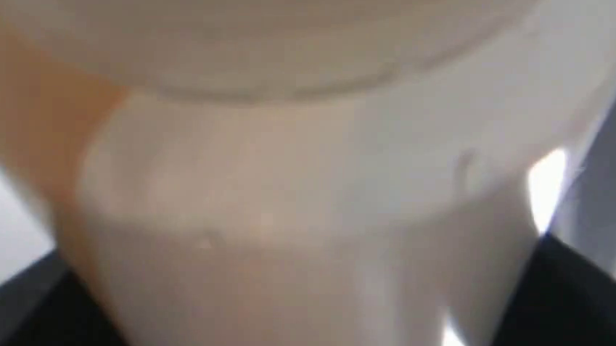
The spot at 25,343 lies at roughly 0.077 metres from the camera.
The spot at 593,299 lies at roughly 0.087 metres from the camera.
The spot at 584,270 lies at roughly 0.094 metres from the camera.
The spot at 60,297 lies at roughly 0.087 metres from the camera.
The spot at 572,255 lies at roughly 0.099 metres from the camera.
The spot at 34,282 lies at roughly 0.090 metres from the camera.
